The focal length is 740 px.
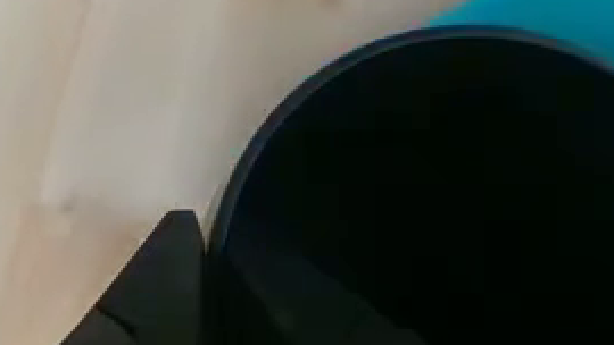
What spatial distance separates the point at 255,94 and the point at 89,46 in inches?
2.47

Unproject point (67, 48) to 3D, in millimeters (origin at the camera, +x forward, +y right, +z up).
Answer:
(258, -87, 45)

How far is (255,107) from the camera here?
0.264 meters

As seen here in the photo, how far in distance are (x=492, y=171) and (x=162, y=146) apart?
0.145 meters

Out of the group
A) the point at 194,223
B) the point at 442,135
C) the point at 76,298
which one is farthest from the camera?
the point at 76,298

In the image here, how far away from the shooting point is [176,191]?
10.26 inches

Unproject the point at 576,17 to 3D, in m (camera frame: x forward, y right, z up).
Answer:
(0.265, 0.087, 0.052)

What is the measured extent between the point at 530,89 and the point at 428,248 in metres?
0.045

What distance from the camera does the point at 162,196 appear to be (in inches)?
10.24

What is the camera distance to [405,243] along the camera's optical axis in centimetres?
15.9

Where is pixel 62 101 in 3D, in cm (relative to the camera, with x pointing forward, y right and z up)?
(25.8, -8.8, 2.6)

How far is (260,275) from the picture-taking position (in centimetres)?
8.6

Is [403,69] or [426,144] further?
[426,144]

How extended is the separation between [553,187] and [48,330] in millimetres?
185

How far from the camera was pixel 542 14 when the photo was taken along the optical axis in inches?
10.40

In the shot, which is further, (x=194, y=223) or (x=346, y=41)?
(x=346, y=41)

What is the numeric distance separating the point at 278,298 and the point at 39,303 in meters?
0.199

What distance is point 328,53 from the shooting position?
268mm

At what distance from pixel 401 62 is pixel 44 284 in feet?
0.608

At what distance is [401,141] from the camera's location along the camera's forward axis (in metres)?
0.139

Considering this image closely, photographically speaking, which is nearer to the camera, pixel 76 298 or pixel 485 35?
pixel 485 35

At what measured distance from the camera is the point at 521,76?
0.121m

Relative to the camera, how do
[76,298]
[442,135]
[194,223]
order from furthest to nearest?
[76,298] > [442,135] > [194,223]
